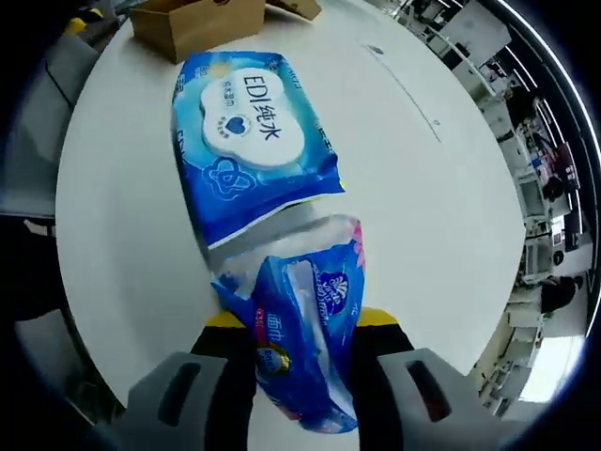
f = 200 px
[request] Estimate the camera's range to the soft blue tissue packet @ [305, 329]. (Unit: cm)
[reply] 6.9 centimeters.
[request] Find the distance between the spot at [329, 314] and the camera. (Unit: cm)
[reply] 7.3 centimeters.
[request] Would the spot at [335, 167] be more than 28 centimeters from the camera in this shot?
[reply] No.
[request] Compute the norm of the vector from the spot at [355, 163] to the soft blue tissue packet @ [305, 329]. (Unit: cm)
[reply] 16.9 centimeters.
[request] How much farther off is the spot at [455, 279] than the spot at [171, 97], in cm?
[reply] 5.3 centimeters.
